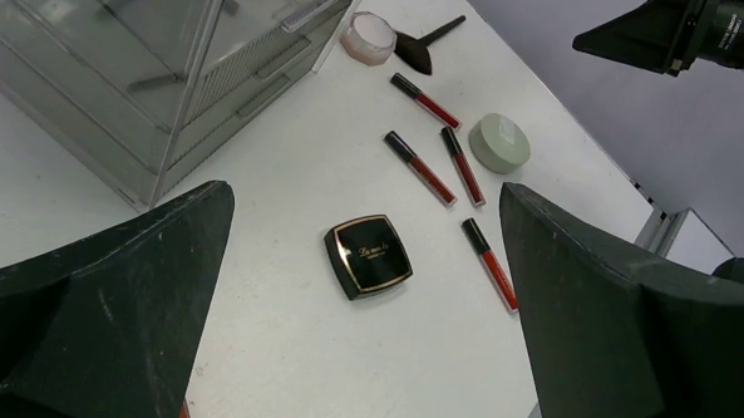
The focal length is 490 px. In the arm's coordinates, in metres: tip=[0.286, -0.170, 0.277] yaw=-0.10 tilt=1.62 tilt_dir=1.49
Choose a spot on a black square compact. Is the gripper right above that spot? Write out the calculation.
Black square compact: at (366, 251)
Where the gripper would land: (188, 399)
Gap right in the image ≈ 0.116 m
Gap up in the image ≈ 0.127 m
Image right, in the arm's axes = (cos(yaw), sin(yaw)) = (cos(-0.10), sin(-0.10)) = (0.995, -0.100)
Image up, in the arm's axes = (-sin(yaw), cos(yaw)) = (0.100, 0.995)
Move = gap right × image right + gap up × image up = 0.116 × (0.995, -0.100) + 0.127 × (0.100, 0.995) = (0.128, 0.115) m
Target = tip + move = (0.286, -0.170) + (0.128, 0.115) = (0.414, -0.055) m
Length of the move = √(0.128² + 0.115²) = 0.172 m
Lined up (within 0.02 m)? 0.172 ≥ 0.02, so no
